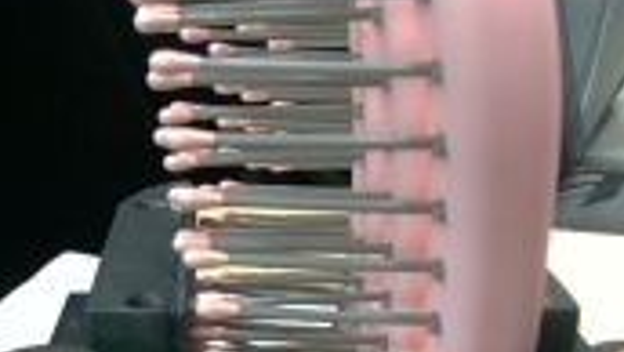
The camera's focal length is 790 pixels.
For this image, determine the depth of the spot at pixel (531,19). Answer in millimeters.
That's 68 millimeters.
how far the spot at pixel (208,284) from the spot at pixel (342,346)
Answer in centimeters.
They're about 1.8 centimeters apart.
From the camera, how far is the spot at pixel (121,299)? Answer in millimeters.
Approximately 83 millimeters.
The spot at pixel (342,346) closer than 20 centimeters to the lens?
yes
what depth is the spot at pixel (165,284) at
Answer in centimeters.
8.7 centimeters from the camera.
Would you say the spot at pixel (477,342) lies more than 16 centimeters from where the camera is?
no
